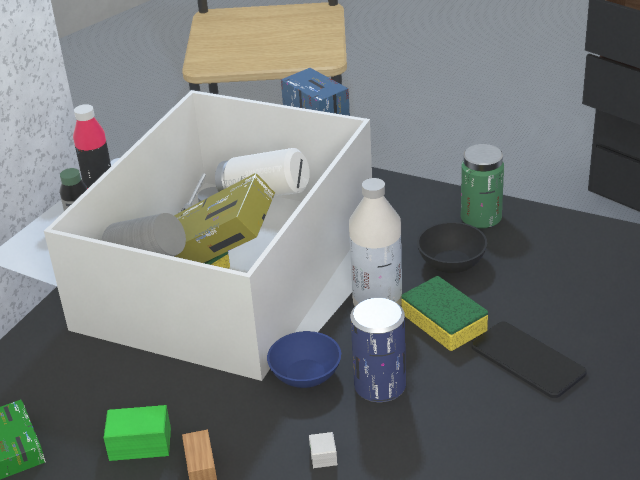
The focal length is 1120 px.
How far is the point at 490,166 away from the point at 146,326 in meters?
0.547

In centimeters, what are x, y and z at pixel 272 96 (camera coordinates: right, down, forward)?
(-16.1, -48.6, 380.2)

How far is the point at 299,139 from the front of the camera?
1.715 meters

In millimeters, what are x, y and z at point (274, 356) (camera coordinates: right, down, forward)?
(-59, 151, 1459)

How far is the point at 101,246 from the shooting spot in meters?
1.434

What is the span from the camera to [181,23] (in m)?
4.319

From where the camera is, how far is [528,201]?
5.754 ft

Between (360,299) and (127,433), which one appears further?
(360,299)

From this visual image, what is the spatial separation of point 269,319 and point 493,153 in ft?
1.466

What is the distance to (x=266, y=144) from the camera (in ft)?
5.732

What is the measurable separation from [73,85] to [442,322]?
2759 millimetres

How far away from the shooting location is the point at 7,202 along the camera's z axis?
2016 mm

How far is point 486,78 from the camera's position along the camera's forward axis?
3817 millimetres

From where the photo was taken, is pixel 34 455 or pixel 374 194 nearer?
pixel 34 455

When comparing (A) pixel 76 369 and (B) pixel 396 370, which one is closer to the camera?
(B) pixel 396 370

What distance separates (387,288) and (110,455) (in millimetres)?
431

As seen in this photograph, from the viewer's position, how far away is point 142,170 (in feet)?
5.420
